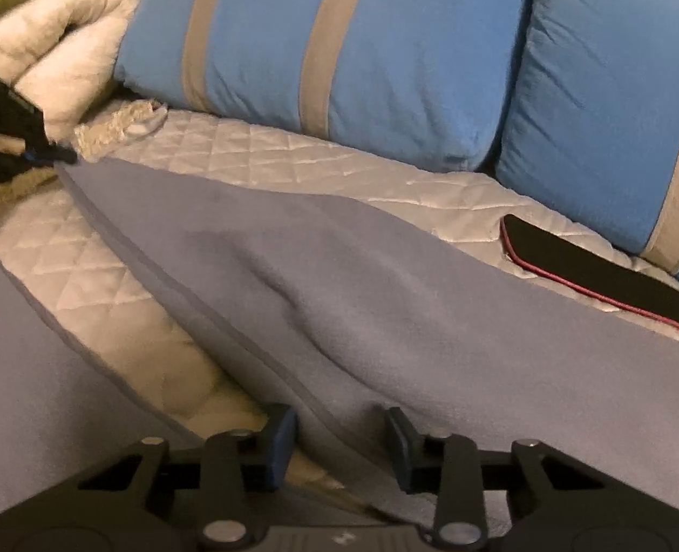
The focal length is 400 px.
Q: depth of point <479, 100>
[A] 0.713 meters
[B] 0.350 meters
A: [B]
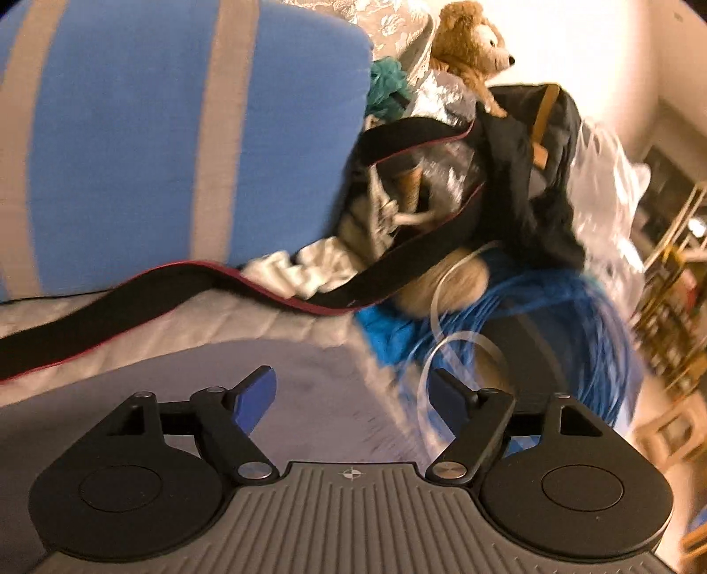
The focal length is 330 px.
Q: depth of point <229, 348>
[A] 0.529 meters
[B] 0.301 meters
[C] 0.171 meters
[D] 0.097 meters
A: [B]
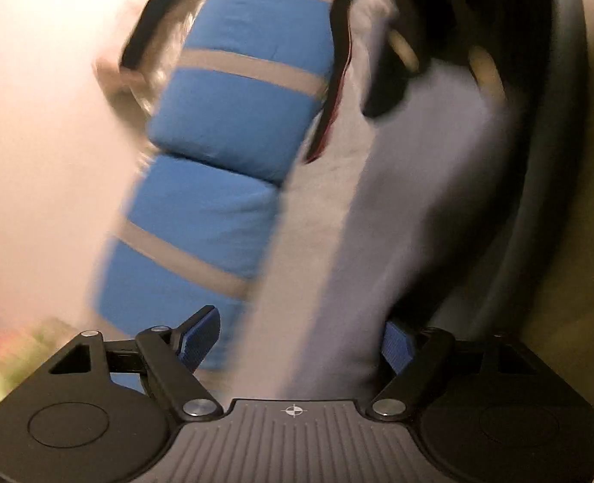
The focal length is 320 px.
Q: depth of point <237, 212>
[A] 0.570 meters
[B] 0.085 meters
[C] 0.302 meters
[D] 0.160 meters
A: [A]
